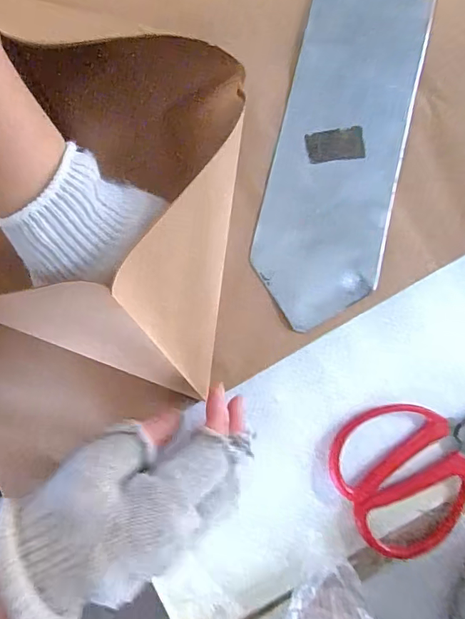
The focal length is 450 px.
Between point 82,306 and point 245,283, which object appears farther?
point 245,283

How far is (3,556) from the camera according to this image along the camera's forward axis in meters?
0.239

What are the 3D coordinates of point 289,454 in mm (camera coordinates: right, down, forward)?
(39, 104, 360)

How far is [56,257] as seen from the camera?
236mm

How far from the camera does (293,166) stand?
0.350 meters

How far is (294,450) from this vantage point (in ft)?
1.183

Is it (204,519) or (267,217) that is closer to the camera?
(204,519)

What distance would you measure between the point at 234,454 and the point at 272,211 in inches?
7.07

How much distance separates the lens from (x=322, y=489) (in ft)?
1.184

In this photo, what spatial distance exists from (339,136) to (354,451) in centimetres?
24.3

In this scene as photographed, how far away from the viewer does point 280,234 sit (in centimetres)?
35.2

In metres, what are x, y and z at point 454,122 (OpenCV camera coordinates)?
(0.182, -0.159, 0.377)

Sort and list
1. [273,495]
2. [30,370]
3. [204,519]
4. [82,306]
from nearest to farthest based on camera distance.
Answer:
[82,306], [204,519], [30,370], [273,495]

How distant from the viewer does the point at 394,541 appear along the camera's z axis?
0.361m

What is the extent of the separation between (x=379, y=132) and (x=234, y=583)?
0.355m

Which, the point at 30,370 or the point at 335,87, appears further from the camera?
the point at 335,87

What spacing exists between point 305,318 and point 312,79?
19.8 cm

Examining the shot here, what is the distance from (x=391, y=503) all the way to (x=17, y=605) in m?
0.255

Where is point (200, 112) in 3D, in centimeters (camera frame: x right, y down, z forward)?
(-2.1, -12.9, 27.4)

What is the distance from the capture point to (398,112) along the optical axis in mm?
365

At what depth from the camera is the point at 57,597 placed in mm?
248

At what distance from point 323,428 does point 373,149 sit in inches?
8.73

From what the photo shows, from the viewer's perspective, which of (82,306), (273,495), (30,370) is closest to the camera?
(82,306)
